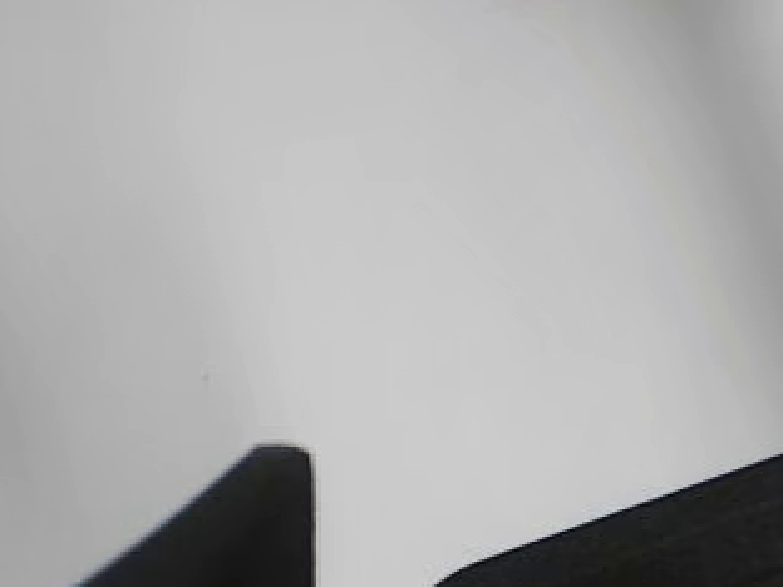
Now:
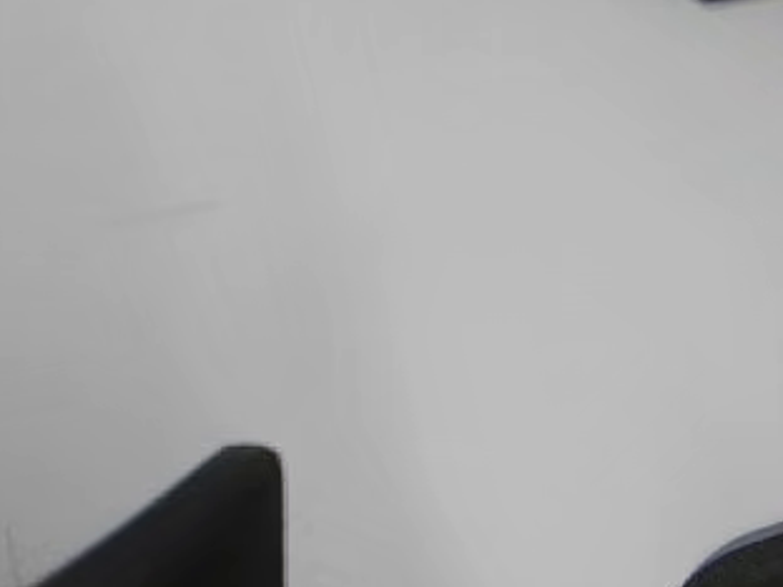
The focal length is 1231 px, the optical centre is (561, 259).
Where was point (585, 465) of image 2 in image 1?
[335, 495]
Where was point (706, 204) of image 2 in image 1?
[474, 217]
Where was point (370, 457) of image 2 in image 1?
[112, 487]
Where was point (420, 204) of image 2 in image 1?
[175, 202]
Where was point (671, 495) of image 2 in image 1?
[416, 526]
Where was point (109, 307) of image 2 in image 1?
out of view
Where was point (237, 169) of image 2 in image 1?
out of view
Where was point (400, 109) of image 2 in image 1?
[156, 87]
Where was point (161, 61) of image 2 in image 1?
out of view
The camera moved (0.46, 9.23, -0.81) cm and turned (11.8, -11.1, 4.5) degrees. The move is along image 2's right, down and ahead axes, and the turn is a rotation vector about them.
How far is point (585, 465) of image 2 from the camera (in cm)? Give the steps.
Match in image 1: (335, 495)
Lens distortion: small
Corrected for the turn = (335, 495) rotated by (-11.8, 11.1, -4.5) degrees = (600, 776)
Shift in y = 776 - 465 = 311 px
Pixels from centre = 776 - 259 = 517 px
Depth = (focal length * move down - pixels from centre * move ahead) / shift = (1231 * 9.23 - 517 * (-0.81)) / 311 = (11362.13 - (-418.77)) / 311 = 11780.9 / 311 = 37.9 cm
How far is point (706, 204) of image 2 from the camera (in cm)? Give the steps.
Match in image 1: (474, 217)
Lens distortion: small
Corrected for the turn = (474, 217) rotated by (-11.8, 11.1, -4.5) degrees = (722, 471)
Shift in y = 471 - 204 = 267 px
Pixels from centre = 471 - 259 = 212 px
Depth = (focal length * move down - pixels from centre * move ahead) / shift = (1231 * 9.23 - 212 * (-0.81)) / 267 = (11362.13 - (-171.72)) / 267 = 11533.85 / 267 = 43.2 cm
